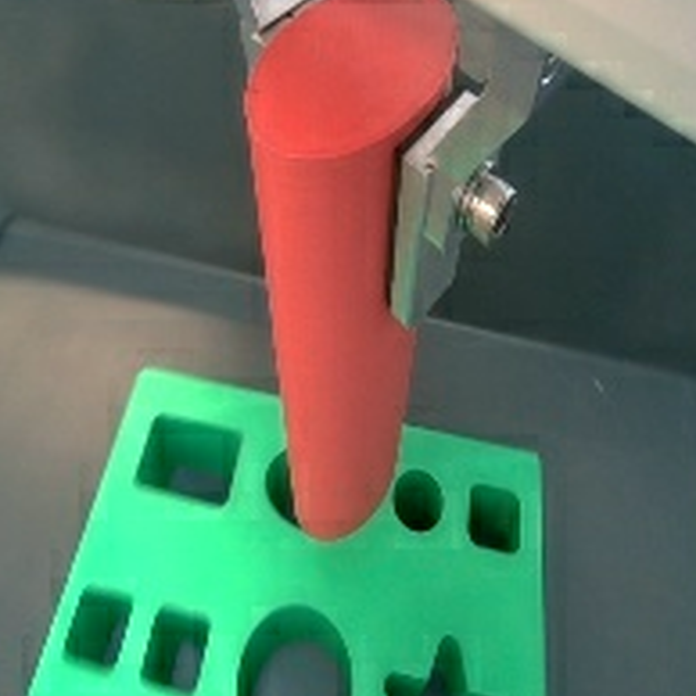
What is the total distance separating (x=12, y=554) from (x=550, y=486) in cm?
32.7

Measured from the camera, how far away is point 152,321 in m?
0.40

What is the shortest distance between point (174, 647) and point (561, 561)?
22.0 cm

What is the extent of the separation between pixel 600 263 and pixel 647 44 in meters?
0.31

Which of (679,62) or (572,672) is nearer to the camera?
(679,62)

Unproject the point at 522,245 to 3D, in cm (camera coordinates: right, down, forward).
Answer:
(11.1, -4.9, 36.3)

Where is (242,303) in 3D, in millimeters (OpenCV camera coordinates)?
(-78, -25, 409)

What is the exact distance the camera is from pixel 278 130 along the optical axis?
0.336 feet

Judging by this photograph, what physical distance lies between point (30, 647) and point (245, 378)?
0.17m

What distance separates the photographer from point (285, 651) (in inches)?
11.66

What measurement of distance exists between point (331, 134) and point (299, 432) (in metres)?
0.08

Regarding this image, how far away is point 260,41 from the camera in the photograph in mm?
120

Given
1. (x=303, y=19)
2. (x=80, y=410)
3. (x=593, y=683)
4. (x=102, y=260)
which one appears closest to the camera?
(x=303, y=19)

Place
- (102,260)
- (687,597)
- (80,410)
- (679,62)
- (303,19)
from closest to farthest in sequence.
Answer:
1. (679,62)
2. (303,19)
3. (687,597)
4. (80,410)
5. (102,260)

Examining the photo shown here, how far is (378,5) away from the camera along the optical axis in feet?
0.39

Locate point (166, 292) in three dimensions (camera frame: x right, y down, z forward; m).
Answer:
(-0.135, -0.031, 0.412)

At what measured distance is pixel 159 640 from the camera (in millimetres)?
268

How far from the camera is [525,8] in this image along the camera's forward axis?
7.7cm

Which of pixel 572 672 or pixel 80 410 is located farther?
pixel 80 410

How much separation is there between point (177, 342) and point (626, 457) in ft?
1.00

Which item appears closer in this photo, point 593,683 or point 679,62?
point 679,62

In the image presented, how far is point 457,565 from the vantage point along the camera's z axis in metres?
0.28

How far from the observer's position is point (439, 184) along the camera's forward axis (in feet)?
0.35
